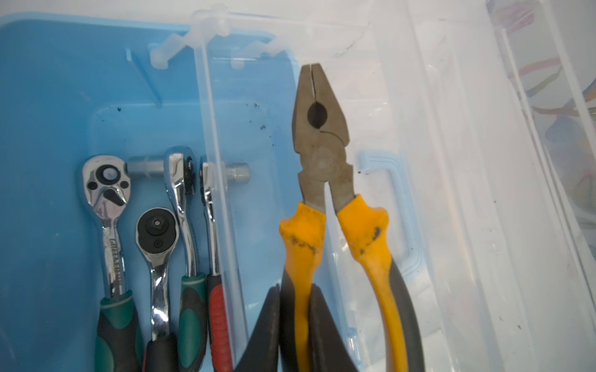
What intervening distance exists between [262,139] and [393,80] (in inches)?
7.21

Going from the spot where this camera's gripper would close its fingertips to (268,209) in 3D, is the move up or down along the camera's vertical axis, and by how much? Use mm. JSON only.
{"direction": "up", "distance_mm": 27}

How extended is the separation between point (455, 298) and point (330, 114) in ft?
0.86

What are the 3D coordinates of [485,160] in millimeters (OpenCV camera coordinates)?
(258, -26, 282)

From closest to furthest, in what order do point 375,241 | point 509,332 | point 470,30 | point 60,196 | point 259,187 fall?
point 375,241 < point 60,196 < point 259,187 < point 509,332 < point 470,30

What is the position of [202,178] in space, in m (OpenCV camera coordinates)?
(-0.069, -0.001, 0.154)

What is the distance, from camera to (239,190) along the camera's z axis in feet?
0.60

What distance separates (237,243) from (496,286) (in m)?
0.31

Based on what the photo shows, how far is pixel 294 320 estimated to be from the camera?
78 mm

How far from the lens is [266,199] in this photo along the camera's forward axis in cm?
18.8

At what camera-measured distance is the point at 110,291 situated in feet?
0.44

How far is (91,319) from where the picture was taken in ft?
0.42

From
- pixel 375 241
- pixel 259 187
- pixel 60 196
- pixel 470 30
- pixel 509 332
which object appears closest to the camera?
pixel 375 241

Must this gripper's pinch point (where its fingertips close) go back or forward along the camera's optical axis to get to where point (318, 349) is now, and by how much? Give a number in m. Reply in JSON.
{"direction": "back", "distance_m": 0.032}

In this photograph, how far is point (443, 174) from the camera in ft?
0.84

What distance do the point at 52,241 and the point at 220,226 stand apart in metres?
0.09

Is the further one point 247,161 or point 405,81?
point 405,81

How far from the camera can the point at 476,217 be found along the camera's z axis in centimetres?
26.0

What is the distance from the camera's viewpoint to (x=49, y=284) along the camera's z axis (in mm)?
107

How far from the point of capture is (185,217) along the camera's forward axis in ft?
0.50

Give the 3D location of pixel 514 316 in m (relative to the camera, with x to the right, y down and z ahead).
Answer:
(0.262, 0.152, 0.250)

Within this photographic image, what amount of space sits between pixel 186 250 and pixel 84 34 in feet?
0.43

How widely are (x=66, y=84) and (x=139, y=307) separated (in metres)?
0.14

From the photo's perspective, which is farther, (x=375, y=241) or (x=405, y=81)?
(x=405, y=81)

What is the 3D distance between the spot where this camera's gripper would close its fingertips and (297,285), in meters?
0.02

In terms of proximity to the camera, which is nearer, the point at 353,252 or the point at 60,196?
the point at 353,252

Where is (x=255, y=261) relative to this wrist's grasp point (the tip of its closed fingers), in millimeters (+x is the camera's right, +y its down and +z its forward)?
(-33, 13, 82)
